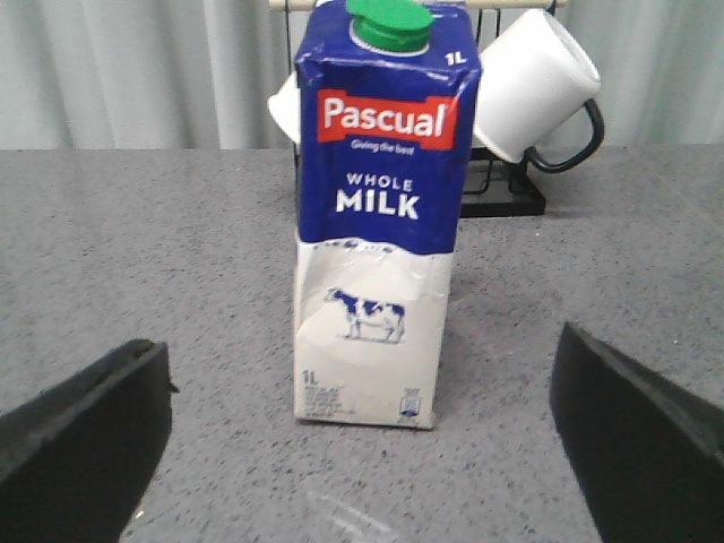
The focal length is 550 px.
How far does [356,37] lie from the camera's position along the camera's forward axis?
0.214 m

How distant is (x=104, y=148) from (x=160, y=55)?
0.418 feet

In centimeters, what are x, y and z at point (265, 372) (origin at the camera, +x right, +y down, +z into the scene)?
(-5.9, 7.6, 33.5)

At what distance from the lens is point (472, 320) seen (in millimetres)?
379

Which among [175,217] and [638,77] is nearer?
[175,217]

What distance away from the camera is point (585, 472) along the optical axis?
9.0 cm

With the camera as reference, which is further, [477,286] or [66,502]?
[477,286]

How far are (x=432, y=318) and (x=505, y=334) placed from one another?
12.8cm

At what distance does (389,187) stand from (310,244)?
0.143ft

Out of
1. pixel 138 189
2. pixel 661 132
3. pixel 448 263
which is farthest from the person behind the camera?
pixel 661 132

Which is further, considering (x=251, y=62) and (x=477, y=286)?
(x=251, y=62)

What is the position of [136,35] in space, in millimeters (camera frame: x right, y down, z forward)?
(-233, -217, 575)

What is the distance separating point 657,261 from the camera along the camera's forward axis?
441 mm

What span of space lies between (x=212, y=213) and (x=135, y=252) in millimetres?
81

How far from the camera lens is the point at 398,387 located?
0.280 meters

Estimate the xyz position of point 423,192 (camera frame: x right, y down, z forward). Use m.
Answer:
(0.025, -0.022, 0.227)

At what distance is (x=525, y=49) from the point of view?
408 mm

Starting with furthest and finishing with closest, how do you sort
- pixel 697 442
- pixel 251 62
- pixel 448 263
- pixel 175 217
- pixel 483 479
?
pixel 251 62
pixel 175 217
pixel 483 479
pixel 448 263
pixel 697 442

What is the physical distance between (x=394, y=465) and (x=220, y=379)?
117 mm

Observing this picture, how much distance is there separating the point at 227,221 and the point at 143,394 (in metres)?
0.420

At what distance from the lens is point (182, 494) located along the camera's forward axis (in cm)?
26.6

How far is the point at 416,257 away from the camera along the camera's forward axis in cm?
24.1

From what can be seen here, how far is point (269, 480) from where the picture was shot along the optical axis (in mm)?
273
